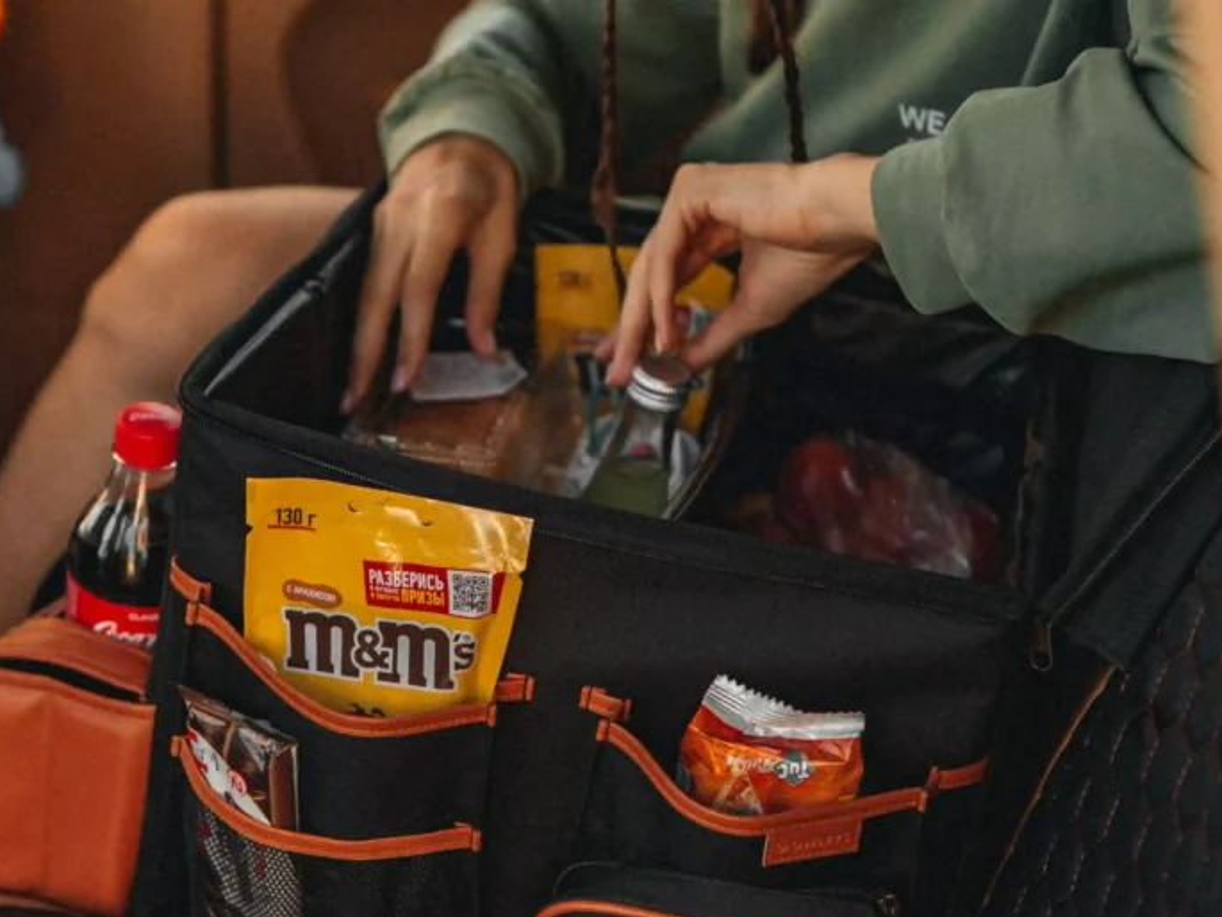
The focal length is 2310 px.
A straight line from the black trunk organizer @ (616, 734) to the yellow candy packaging @ (382, 593) would be 12.2 cm long.
To fit around the yellow candy packaging @ (382, 593), the fingers should spread 12.1 cm.
Out of the glass bottle @ (127, 530) and the orange snack packet @ (769, 753), the one further from the camera is the glass bottle.
From where the picture was taken, the black trunk organizer @ (616, 734) is about 103.3 cm away.
